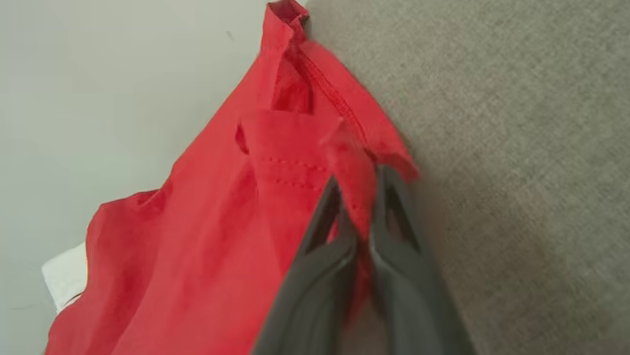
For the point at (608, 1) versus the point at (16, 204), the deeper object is the point at (16, 204).
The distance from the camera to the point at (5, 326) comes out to 79.1 cm.
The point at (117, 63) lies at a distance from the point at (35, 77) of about 8.8 cm.
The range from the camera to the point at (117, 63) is 54.8 cm.
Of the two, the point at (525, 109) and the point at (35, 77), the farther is the point at (35, 77).
